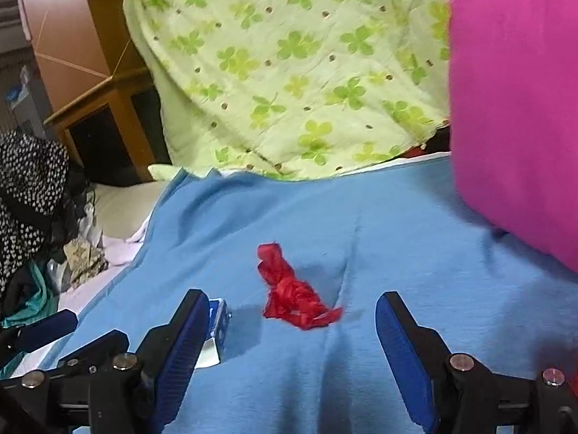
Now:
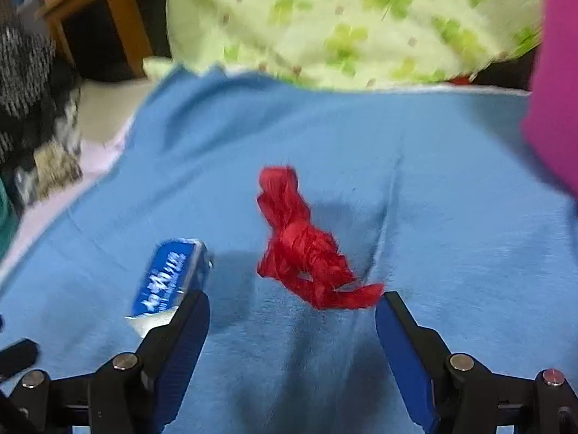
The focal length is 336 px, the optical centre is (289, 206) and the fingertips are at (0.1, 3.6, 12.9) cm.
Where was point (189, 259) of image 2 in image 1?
[215, 312]
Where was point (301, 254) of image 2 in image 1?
[290, 298]
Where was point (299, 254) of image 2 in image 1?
[288, 298]
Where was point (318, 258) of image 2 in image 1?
[301, 298]
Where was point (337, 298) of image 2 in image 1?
[316, 322]
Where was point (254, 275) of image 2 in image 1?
[262, 318]
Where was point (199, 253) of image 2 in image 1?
[222, 307]
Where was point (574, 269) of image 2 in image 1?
[486, 278]
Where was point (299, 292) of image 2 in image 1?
[291, 322]
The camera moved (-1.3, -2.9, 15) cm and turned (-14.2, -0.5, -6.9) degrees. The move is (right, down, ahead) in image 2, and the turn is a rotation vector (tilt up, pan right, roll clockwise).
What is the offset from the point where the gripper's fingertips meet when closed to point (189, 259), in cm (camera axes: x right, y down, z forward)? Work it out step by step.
Match in image 1: (215, 312)
Lens distortion: too large to triangulate
Depth ~ 28.3 cm
Right of the camera ~ -8.7 cm
Down from the camera ~ 4.7 cm
Offset = (right, down, depth) - fingertips = (-8.7, 4.7, 28.3) - (0.1, 3.6, 12.9) = (-8.8, 1.1, 15.4) cm
Would the fingertips close on that exact spot? no
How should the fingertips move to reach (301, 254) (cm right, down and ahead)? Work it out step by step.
Match in image 1: (290, 298)
Lens distortion: too large to triangulate
Depth ~ 26.8 cm
Right of the camera = (x - centre x) * depth / focal length = (301 - 289) * 26.8 / 336 = 1.0 cm
Down from the camera = (y - centre y) * depth / focal length = (254 - 206) * 26.8 / 336 = 3.8 cm
Offset = (right, down, depth) - fingertips = (1.0, 3.8, 26.8) - (0.1, 3.6, 12.9) = (0.9, 0.2, 13.9) cm
Would the fingertips close on that exact spot? no
